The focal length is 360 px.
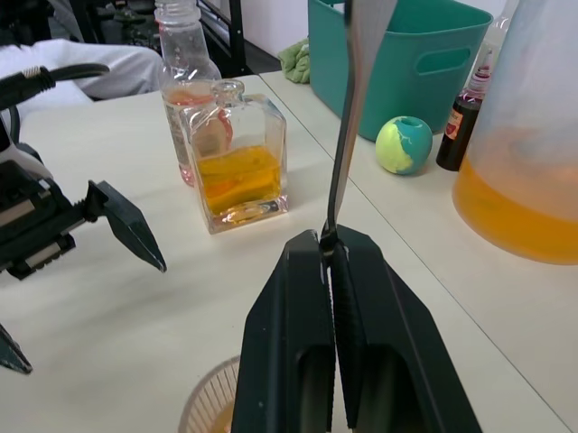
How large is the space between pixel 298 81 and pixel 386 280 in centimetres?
63.6

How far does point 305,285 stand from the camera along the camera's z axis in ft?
0.223

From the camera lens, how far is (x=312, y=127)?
530mm

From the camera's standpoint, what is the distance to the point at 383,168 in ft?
1.483

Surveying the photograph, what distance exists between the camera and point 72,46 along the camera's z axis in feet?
3.426

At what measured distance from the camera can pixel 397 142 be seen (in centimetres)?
41.9

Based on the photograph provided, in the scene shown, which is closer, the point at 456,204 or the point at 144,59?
the point at 456,204

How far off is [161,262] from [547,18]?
315 mm

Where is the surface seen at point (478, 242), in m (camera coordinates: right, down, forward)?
(0.197, 0.031, 0.363)

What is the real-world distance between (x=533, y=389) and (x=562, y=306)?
9.3 centimetres

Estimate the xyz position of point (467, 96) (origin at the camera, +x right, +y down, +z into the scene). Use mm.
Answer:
(209, -136, 408)

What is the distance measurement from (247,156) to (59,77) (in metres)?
0.167

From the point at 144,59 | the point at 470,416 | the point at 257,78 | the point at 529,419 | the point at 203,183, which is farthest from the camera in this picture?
the point at 144,59

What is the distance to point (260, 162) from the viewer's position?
1.110 feet

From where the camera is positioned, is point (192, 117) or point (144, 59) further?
point (144, 59)

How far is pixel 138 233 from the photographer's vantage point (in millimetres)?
190

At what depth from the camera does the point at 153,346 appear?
27.3 cm

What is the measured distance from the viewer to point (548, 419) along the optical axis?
23.5cm

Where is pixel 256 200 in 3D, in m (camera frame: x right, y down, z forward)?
(-0.033, -0.012, 0.367)

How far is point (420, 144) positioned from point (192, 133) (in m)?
0.266

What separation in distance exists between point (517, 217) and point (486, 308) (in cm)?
9.8

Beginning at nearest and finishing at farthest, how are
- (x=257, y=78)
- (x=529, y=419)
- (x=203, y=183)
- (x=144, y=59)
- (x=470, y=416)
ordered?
(x=470, y=416)
(x=529, y=419)
(x=203, y=183)
(x=257, y=78)
(x=144, y=59)

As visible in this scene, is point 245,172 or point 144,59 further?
point 144,59
